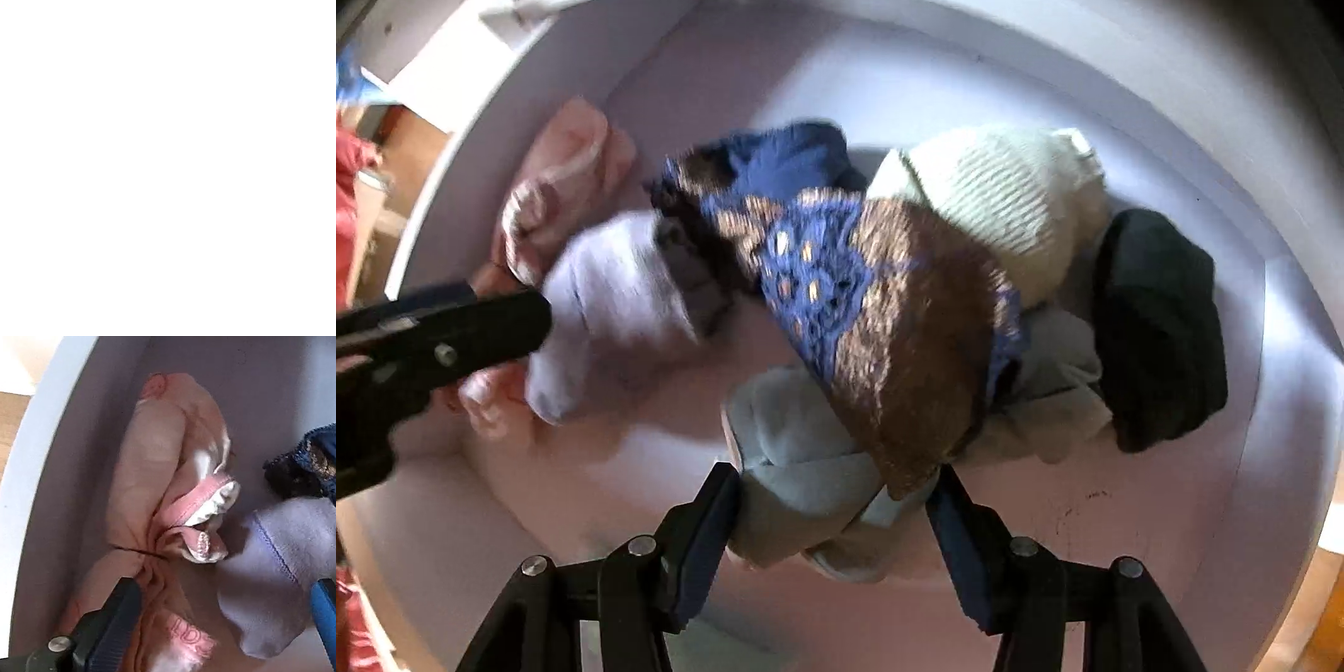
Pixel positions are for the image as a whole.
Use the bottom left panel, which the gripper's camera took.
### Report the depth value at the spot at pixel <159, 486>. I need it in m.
0.158

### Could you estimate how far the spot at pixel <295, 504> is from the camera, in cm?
16.6

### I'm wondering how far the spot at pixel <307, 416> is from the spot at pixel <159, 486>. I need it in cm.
13.6

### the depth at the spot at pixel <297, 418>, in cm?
21.1

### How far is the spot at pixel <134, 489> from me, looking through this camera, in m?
0.159

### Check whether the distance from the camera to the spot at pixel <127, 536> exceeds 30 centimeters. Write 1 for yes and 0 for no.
0

